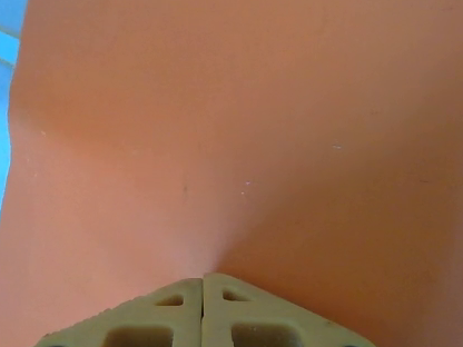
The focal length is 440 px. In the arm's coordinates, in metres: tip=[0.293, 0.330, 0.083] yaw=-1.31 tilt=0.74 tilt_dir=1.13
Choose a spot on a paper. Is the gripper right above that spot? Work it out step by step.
Paper: at (263, 75)
Where the gripper would land: (217, 290)
Offset right in the picture ≈ 0.013 m
Offset up in the picture ≈ 0.047 m
Picture right, in the arm's axes = (cos(yaw), sin(yaw)) = (cos(-1.31), sin(-1.31)) = (0.258, -0.966)
Picture up, in the arm's axes = (-sin(yaw), cos(yaw)) = (0.966, 0.258)
Move = offset right × picture right + offset up × picture up = 0.013 × (0.258, -0.966) + 0.047 × (0.966, 0.258) = (0.049, 0.000) m
Goal = tip + move = (0.293, 0.330) + (0.049, 0.000) = (0.342, 0.330) m
Distance to move = √(0.049² + 0.000²) = 0.049 m
Lined up (within 0.02 m)? 0.049 ≥ 0.02, so no
